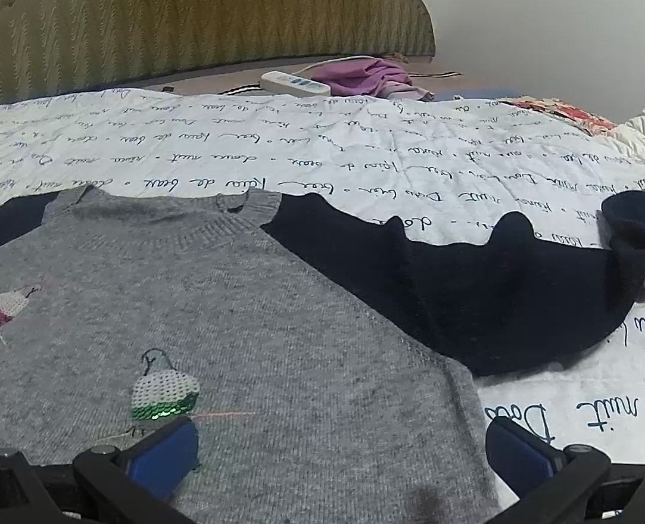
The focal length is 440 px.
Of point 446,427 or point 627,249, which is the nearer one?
point 446,427

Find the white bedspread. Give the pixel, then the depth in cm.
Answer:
(557, 169), 50.2 cm

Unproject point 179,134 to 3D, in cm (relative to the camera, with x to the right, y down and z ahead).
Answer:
(-17.7, -16.2, 52.1)

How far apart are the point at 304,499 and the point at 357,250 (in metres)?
0.188

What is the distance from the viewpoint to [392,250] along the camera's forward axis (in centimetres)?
30.4

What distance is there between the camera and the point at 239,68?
129.2cm

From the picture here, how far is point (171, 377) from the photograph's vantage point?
20.6cm

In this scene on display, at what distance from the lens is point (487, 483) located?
0.160 meters

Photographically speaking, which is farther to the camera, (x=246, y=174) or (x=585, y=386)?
(x=246, y=174)

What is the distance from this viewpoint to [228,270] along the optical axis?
11.31 inches

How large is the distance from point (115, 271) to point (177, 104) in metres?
0.447

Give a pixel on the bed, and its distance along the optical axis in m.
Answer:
(408, 157), 0.507 m

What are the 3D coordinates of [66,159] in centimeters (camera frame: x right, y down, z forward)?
(-30.6, -13.1, 46.3)

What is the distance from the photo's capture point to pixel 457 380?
0.663 feet

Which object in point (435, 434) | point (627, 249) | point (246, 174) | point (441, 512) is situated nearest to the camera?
point (441, 512)

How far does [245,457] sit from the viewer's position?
6.68 inches

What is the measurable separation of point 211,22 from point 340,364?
48.98 inches

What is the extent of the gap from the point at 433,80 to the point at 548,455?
149.4 centimetres

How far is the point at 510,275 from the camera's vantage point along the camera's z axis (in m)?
0.280
